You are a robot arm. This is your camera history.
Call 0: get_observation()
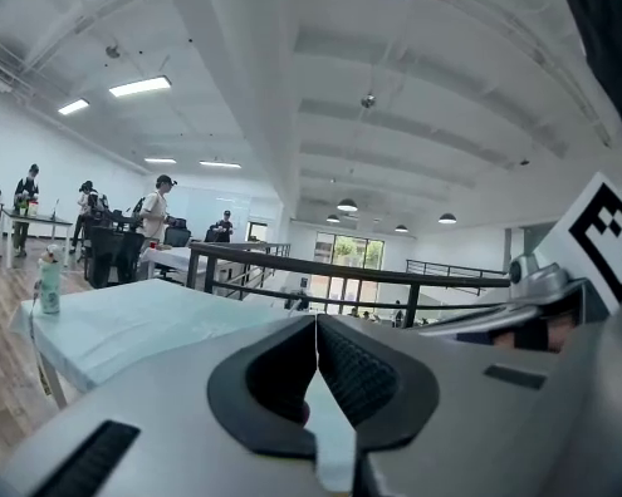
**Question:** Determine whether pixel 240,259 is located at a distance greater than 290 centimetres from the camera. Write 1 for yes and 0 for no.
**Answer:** 0

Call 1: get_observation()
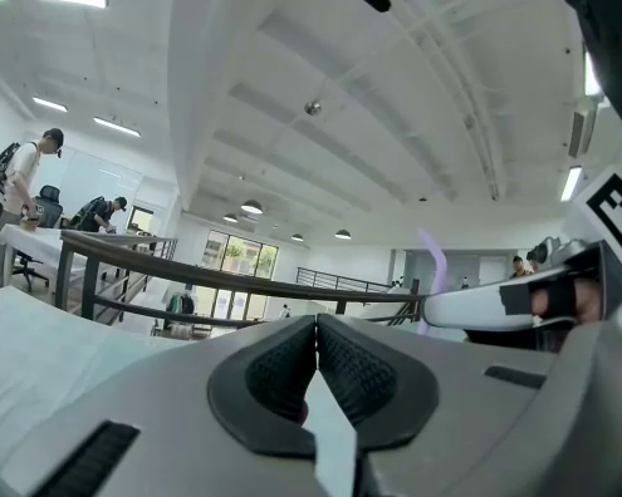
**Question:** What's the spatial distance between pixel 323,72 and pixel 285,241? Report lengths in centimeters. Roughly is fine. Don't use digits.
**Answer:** Five hundred fifty-five centimetres.

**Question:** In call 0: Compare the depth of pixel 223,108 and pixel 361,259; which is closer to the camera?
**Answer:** Pixel 223,108.

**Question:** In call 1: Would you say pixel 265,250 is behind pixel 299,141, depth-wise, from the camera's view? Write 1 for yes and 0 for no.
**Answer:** 1

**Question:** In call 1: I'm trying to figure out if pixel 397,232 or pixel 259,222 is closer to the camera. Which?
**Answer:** Pixel 397,232.

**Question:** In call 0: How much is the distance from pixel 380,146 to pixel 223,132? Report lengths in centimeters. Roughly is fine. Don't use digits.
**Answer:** Three hundred eighty-nine centimetres.

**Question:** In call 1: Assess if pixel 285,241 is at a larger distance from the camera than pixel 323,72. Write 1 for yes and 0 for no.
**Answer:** 1

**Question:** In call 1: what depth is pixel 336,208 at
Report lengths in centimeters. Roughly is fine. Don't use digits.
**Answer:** Six hundred fifty-nine centimetres.

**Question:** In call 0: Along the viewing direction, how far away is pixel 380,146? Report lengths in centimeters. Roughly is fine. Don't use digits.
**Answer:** Three hundred eighty-seven centimetres.

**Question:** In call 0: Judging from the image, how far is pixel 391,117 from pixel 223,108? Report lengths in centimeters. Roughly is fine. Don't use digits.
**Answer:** Three hundred thirty-three centimetres.

